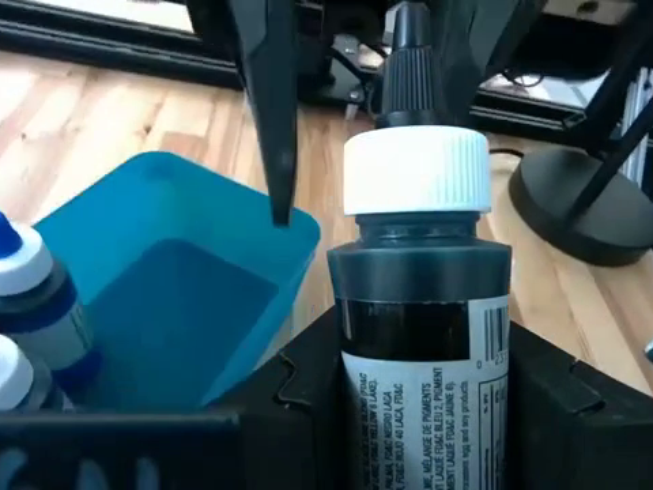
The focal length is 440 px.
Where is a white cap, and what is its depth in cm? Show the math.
Pixel: (418, 170)
Edges: (345, 171), (489, 167)
Apparent size = √((489 - 345)² + (171 - 167)²) = 144 px
Actual size ≈ 2.5 cm
Distance = focal length · actual size / apparent size = 440 · 2.5 / 144 = 7.6 cm
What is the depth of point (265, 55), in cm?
10.1
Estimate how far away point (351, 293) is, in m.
0.07
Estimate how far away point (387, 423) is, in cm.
7.0
